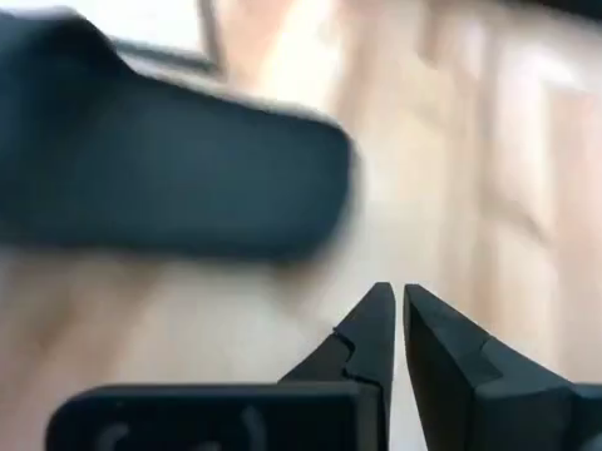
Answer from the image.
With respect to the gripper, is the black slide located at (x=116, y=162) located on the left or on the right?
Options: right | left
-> left
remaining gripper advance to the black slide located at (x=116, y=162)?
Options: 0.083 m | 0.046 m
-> 0.083 m
